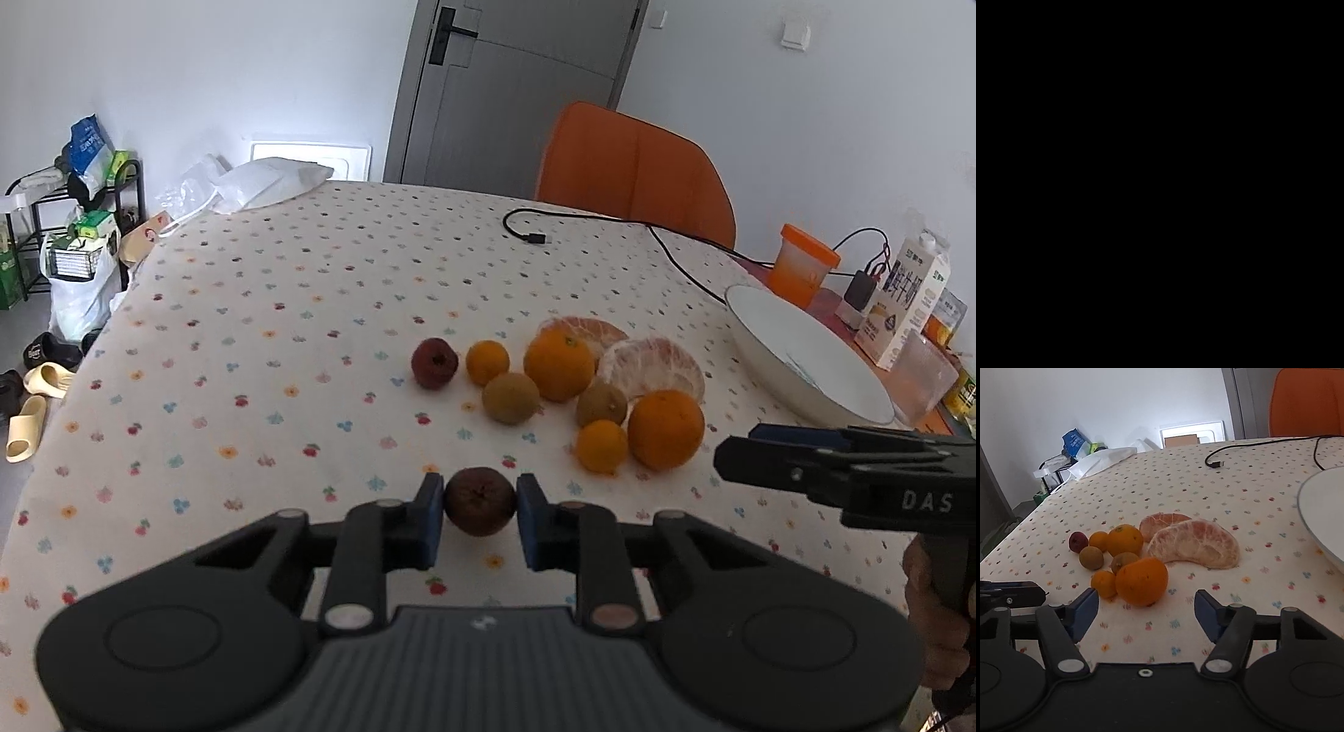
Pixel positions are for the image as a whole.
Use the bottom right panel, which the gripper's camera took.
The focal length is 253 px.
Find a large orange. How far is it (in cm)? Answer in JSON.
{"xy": [1142, 581], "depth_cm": 19.2}
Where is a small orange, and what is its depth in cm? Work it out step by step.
Pixel: (1103, 583)
Edges: (1101, 570), (1105, 599)
Size in pixels = sqrt((1105 - 1101)^2 + (599 - 570)^2) = 29 px
True size: about 2.7 cm
Depth = focal length * true size / size in pixels = 253 * 2.7 / 29 = 23.6 cm
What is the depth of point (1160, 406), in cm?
164.7
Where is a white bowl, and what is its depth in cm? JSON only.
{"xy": [1318, 526], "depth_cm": 18.5}
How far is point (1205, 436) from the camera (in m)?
1.659
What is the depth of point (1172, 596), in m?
0.209
